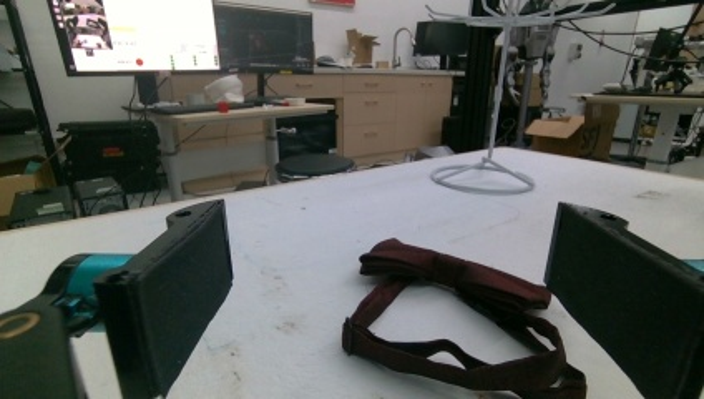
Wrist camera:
For this image, determine the depth of the point at (361, 148). Roughly is fine. Say it as you would aloud.
Three hundred twenty-three centimetres.
please estimate depth for the point at (658, 55)
Roughly is fine. Say it as you would aloud.
One hundred seventy-nine centimetres.
How far does the point at (103, 35) lie from the point of view of this shot? Roughly is fine. Say it as you would aloud.
One hundred thirty-nine centimetres.
Tell me how far it is between the point at (88, 127) and the point at (210, 29). Roughly is fine. Say it as you would aloud.
One hundred thirty-three centimetres.
Estimate the camera's range to the point at (88, 127). Roughly is fine. Say it as you would aloud.
Two hundred thirty-seven centimetres.
How far is the point at (210, 29) from me, looking through this camera? Roughly is fine. Say it as you would aloud.
One hundred sixty-six centimetres.
For this photo, is the point at (404, 263) or the point at (563, 338) closer to the camera?
The point at (563, 338).
